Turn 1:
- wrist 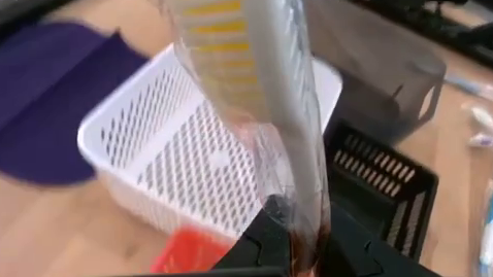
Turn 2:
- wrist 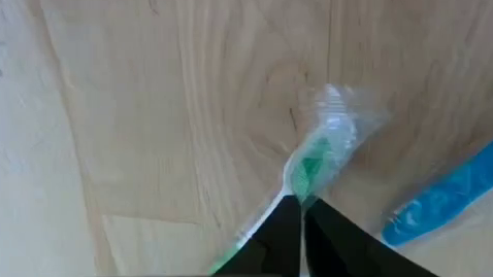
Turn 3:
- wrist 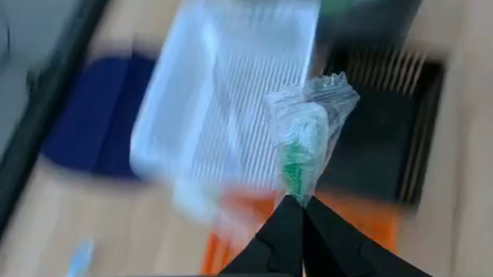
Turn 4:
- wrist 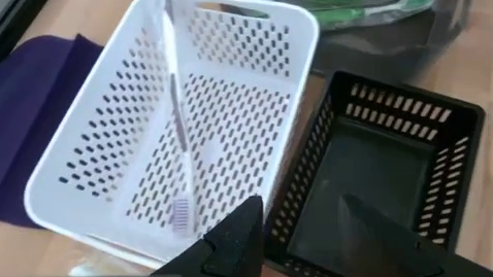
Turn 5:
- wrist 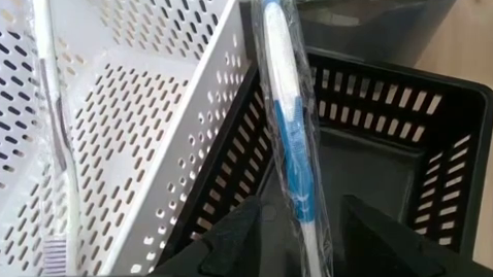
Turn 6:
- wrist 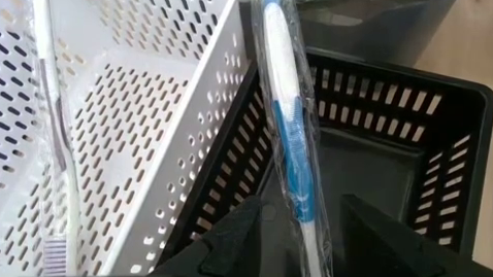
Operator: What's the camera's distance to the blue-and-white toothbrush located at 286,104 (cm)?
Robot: Estimated at 15.7 centimetres.
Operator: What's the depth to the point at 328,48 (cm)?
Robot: Looks like 17.3 centimetres.
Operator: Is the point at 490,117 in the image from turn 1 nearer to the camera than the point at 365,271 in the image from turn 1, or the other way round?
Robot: The point at 365,271 in the image from turn 1 is closer.
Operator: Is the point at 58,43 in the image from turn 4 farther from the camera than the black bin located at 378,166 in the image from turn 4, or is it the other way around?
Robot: The point at 58,43 in the image from turn 4 lies farther out.
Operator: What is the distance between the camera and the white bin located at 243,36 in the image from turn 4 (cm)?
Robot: Close to 28.0 centimetres.
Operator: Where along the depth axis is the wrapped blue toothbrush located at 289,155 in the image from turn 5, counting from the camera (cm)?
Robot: I'd estimate 15.2 centimetres.
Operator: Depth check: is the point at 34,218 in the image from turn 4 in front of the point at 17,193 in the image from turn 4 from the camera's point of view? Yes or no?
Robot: Yes.
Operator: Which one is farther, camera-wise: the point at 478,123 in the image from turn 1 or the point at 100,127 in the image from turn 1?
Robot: The point at 478,123 in the image from turn 1 is the farther one.
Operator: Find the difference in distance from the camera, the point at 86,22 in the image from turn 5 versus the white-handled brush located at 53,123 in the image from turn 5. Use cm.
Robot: Roughly 4.9 centimetres.
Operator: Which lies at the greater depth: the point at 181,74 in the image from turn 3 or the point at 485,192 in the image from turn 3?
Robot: It's the point at 181,74 in the image from turn 3.
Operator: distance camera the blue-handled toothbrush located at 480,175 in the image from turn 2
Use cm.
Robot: The blue-handled toothbrush located at 480,175 in the image from turn 2 sits about 9.3 centimetres away.
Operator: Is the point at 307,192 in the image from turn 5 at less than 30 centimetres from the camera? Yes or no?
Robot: Yes.
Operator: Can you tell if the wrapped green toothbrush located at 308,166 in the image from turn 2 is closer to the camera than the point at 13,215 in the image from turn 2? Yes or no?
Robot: Yes.
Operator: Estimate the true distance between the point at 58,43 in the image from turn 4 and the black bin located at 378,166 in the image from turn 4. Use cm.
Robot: About 35.4 centimetres.
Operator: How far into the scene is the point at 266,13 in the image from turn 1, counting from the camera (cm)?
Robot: About 6.6 centimetres from the camera.
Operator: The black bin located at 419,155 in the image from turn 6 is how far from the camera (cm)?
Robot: 18.2 centimetres, roughly.
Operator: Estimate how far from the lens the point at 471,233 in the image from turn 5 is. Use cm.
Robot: The point at 471,233 in the image from turn 5 sits about 12.0 centimetres away.
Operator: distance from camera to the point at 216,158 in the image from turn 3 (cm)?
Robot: 37.7 centimetres.
